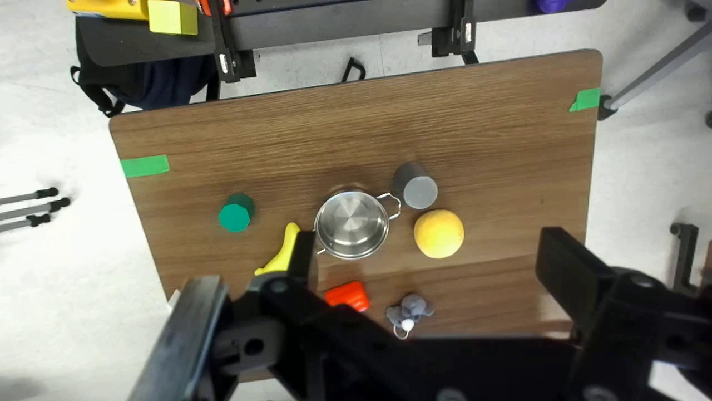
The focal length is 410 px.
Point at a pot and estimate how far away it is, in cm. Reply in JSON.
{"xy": [352, 224], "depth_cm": 57.9}
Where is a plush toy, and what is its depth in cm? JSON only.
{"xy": [413, 306], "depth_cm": 60.9}
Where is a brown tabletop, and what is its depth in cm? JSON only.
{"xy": [501, 150], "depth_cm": 55.7}
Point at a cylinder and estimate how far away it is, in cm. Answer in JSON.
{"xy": [416, 187], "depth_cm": 49.8}
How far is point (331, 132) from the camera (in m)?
0.534
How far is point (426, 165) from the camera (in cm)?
55.9
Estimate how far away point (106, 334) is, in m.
1.477
